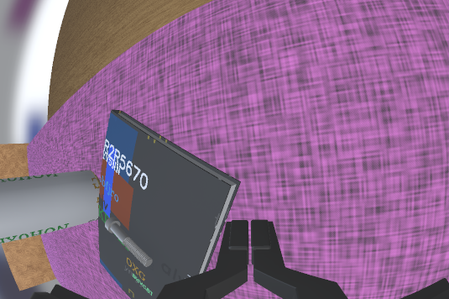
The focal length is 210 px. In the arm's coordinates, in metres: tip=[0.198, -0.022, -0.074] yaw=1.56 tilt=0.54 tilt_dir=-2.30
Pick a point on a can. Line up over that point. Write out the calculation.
Can: pixel (39, 204)
Spot straight below the gripper: (263, 216)
Gap right in the image ~ -0.162 m
Gap up in the image ~ -0.009 m, after correcting for the viewing angle (in raw pixels, the point is above the landing spot)
Image right, in the arm's axes = (cos(yaw), sin(yaw)) = (cos(1.56), sin(1.56)) = (0.011, 1.000)
Image up, in the arm's axes = (-sin(yaw), cos(yaw)) = (-1.000, 0.011)
Move = gap right * image right + gap up * image up = -0.162 * (0.011, 1.000) + (-0.009) * (-1.000, 0.011) = (0.007, -0.162) m
Goal = tip + move = (0.198, -0.022) + (0.007, -0.162) = (0.205, -0.184) m
Distance to move = sqrt(0.007**2 + (-0.162)**2) = 0.162 m
Lined up to begin with (within 0.02 m)? 0.162 >= 0.02, so no
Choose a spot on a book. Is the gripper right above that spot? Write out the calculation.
Book: pixel (158, 208)
Spot straight below the gripper: (263, 216)
Gap right in the image ~ -0.066 m
Gap up in the image ~ -0.003 m
Image right, in the arm's axes = (cos(yaw), sin(yaw)) = (cos(1.56), sin(1.56)) = (0.011, 1.000)
Image up, in the arm's axes = (-sin(yaw), cos(yaw)) = (-1.000, 0.011)
Move = gap right * image right + gap up * image up = -0.066 * (0.011, 1.000) + (-0.003) * (-1.000, 0.011) = (0.002, -0.066) m
Goal = tip + move = (0.198, -0.022) + (0.002, -0.066) = (0.200, -0.088) m
Distance to move = sqrt(0.002**2 + (-0.066)**2) = 0.066 m
Lined up (within 0.02 m)? 0.066 >= 0.02, so no
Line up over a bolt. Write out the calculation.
Bolt: pixel (115, 228)
Spot straight below the gripper: (263, 216)
Gap right in the image ~ -0.114 m
Gap up in the image ~ -0.027 m
Image right, in the arm's axes = (cos(yaw), sin(yaw)) = (cos(1.56), sin(1.56)) = (0.011, 1.000)
Image up, in the arm's axes = (-sin(yaw), cos(yaw)) = (-1.000, 0.011)
Move = gap right * image right + gap up * image up = -0.114 * (0.011, 1.000) + (-0.027) * (-1.000, 0.011) = (0.026, -0.114) m
Goal = tip + move = (0.198, -0.022) + (0.026, -0.114) = (0.224, -0.136) m
Distance to move = sqrt(0.026**2 + (-0.114)**2) = 0.117 m
Lined up to begin with (within 0.02 m)? 0.117 >= 0.02, so no
